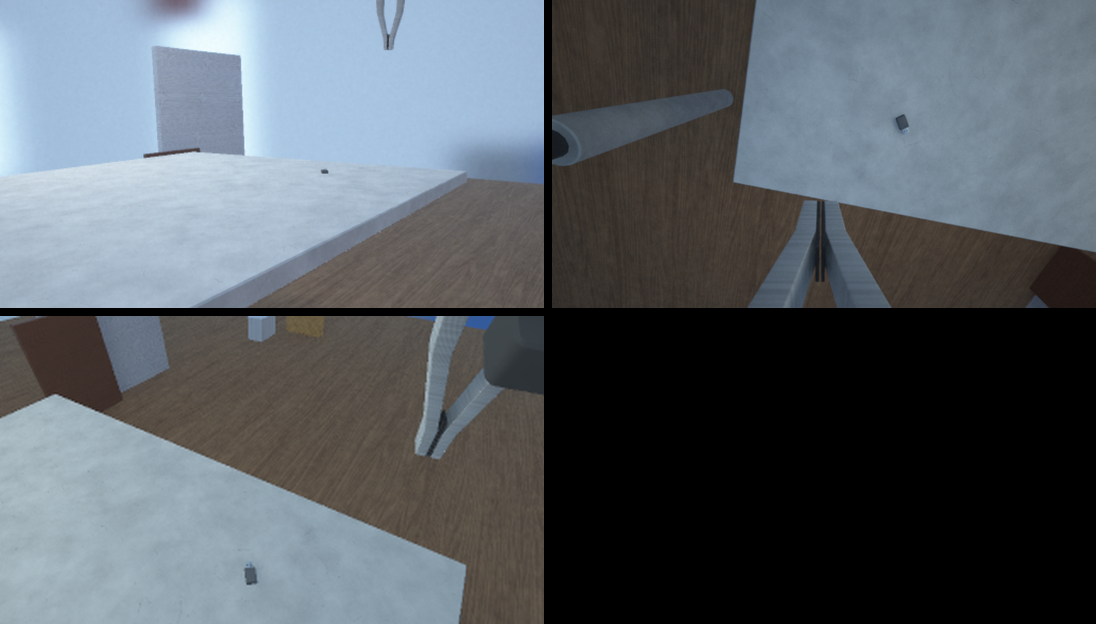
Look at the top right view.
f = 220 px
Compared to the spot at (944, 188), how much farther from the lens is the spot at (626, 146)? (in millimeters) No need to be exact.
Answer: 713 millimetres
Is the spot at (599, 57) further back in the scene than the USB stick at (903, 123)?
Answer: Yes
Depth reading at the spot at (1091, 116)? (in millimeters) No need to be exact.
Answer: 434 millimetres
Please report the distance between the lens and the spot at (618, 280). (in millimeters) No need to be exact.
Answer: 1511 millimetres
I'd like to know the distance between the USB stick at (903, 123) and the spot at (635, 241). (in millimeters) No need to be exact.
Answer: 1816 millimetres
